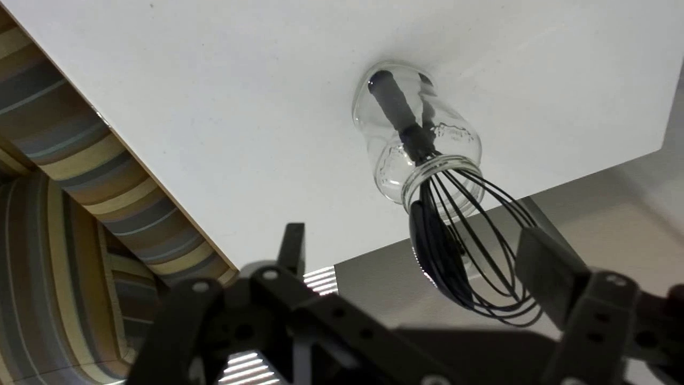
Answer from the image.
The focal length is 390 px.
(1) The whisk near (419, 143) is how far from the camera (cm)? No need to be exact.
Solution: Around 30 centimeters.
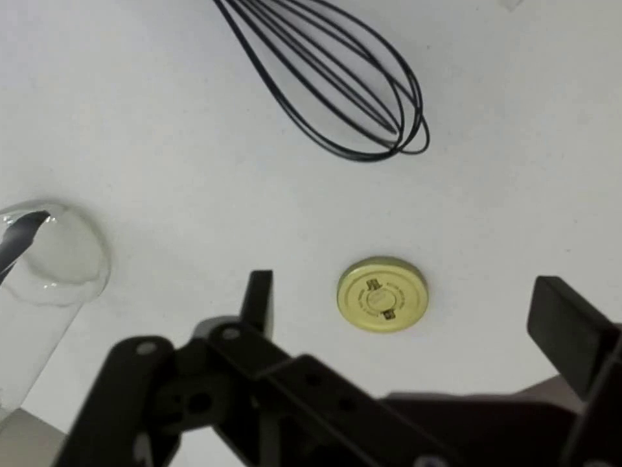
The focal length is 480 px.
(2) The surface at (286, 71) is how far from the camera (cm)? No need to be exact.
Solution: Around 28 centimeters.
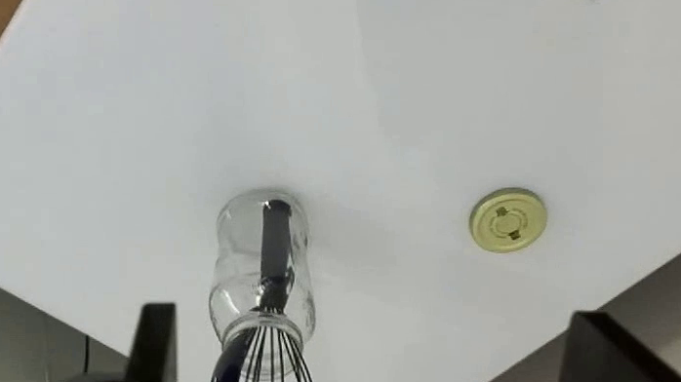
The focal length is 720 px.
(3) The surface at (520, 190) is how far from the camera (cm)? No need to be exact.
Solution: Around 68 centimeters.
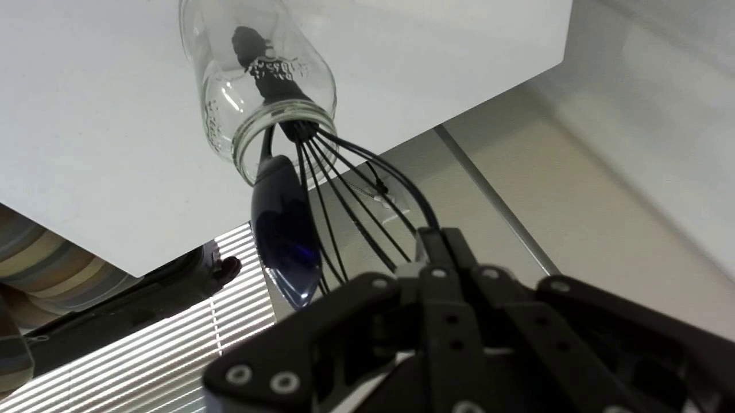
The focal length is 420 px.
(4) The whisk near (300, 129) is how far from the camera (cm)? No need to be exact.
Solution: Around 22 centimeters.
